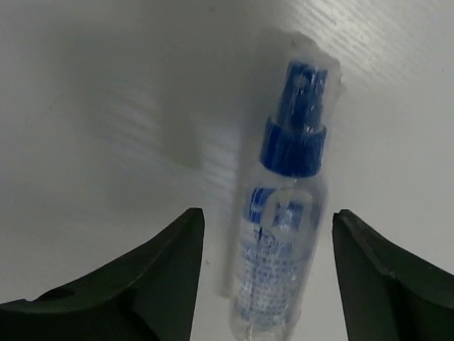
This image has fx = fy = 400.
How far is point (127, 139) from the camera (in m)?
0.151
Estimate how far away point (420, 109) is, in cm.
16.2
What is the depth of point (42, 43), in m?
0.130
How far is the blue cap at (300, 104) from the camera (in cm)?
13.6
